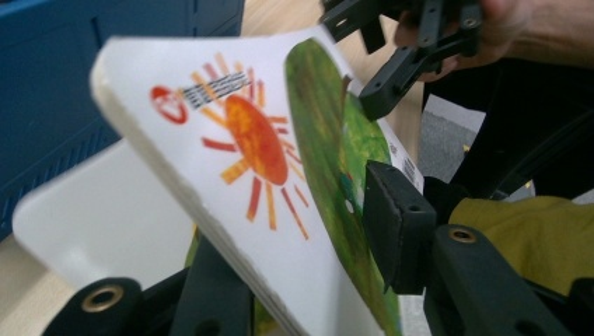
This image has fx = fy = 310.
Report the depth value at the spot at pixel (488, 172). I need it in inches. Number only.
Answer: 17.1
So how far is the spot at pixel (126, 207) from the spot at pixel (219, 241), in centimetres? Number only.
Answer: 12.3
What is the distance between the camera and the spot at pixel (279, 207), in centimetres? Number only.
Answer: 7.7
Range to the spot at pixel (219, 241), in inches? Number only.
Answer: 2.4
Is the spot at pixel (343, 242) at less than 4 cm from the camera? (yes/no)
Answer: no
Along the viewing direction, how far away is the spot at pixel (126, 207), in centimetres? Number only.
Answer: 15.8
